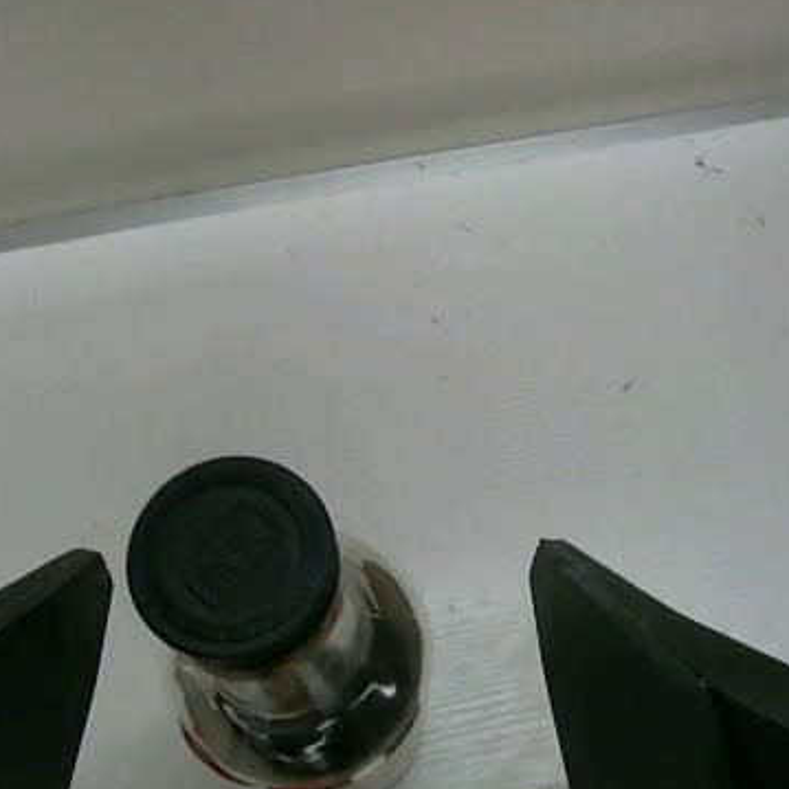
**Exercise: find the lateral displacement from the fingertips to the tall bottle at x=234, y=557.**
1.1 cm to the left.

